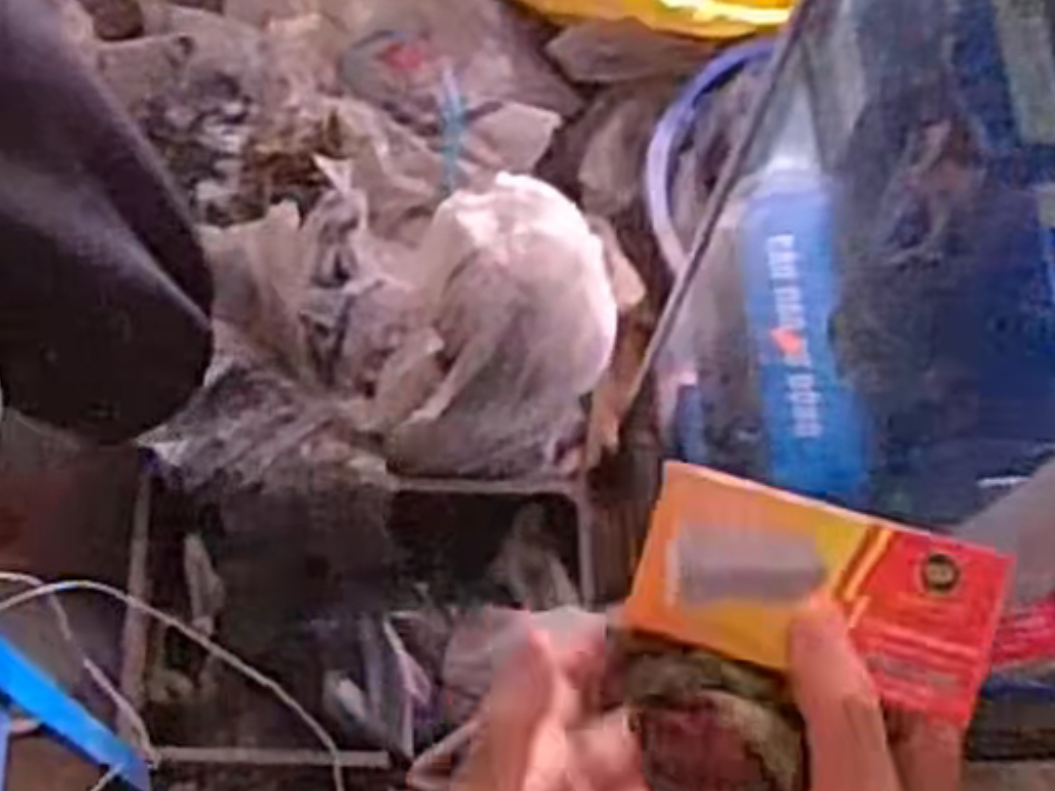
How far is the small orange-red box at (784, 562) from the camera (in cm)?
46.1
